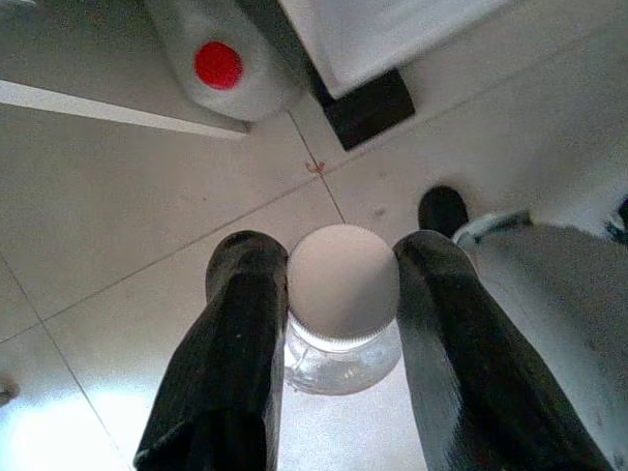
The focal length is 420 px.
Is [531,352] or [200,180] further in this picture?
[200,180]

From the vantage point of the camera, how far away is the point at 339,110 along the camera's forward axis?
61.0 centimetres

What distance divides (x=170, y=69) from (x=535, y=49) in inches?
19.24

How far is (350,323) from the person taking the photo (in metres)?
0.090

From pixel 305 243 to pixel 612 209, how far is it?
0.672 meters

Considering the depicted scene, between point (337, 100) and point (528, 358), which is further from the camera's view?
point (337, 100)

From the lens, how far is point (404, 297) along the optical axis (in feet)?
0.305

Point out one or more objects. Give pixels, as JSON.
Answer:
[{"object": "tiled floor", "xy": [132, 213]}, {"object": "white-capped clear bottle", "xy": [341, 281]}]

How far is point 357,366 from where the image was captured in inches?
4.32

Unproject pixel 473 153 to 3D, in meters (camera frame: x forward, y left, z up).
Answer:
(0.619, -0.233, 0.120)

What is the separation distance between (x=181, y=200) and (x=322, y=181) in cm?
25.2

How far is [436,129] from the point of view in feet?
2.039

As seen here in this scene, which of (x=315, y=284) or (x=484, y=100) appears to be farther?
(x=484, y=100)

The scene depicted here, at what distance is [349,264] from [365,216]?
0.562 metres

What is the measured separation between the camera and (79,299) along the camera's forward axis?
31.80 inches

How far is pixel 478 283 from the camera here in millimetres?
77

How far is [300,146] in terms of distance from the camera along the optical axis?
66.2 centimetres

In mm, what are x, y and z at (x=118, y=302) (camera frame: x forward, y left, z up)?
(794, 369, -127)
